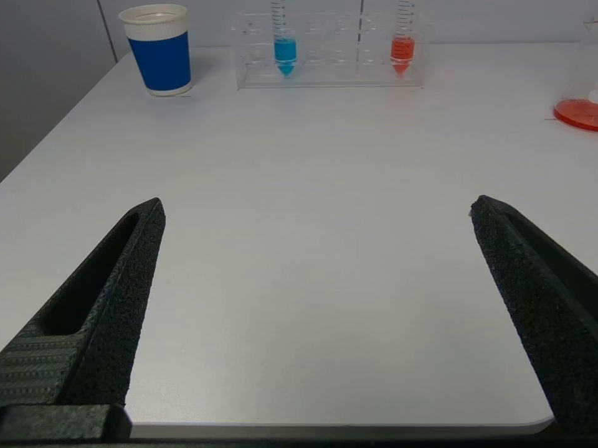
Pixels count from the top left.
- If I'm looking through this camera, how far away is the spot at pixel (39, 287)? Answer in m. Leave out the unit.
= 0.278
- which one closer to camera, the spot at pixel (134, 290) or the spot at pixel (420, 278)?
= spot at pixel (134, 290)
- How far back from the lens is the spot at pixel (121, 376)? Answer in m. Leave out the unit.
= 0.086
